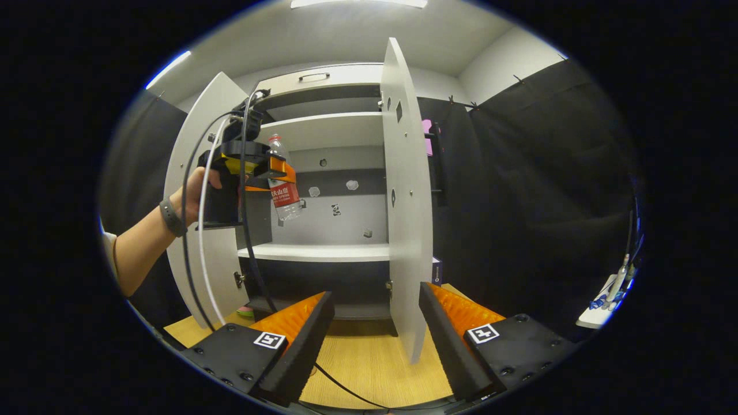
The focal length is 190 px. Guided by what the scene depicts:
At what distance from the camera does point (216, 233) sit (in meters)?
0.386

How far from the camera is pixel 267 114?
0.595 metres

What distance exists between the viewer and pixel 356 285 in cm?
76.7

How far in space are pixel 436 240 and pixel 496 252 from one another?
1.358 feet

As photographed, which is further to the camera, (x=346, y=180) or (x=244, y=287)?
(x=346, y=180)

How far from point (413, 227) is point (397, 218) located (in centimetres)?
12.2

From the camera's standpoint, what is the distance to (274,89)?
47.0 cm

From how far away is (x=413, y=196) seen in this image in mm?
254

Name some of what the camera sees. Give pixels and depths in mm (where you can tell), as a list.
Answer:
- white ledge (590, 317)
- pale wood-grain floor (369, 357)
- handle (314, 75): 474 mm
- bright strip light (357, 3)

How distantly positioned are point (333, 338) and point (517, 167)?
1292 millimetres

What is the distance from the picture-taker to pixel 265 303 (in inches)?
20.05

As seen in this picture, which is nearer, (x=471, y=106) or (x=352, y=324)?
(x=352, y=324)

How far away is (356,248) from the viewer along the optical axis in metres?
0.637

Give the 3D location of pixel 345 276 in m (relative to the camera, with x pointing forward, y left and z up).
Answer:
(0.812, 0.117, -0.342)

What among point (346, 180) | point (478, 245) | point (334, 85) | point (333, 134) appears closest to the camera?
point (334, 85)

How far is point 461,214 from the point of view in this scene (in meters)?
0.979

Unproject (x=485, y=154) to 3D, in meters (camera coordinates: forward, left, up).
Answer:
(0.987, -0.756, 0.431)

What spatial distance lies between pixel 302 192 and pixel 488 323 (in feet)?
2.637
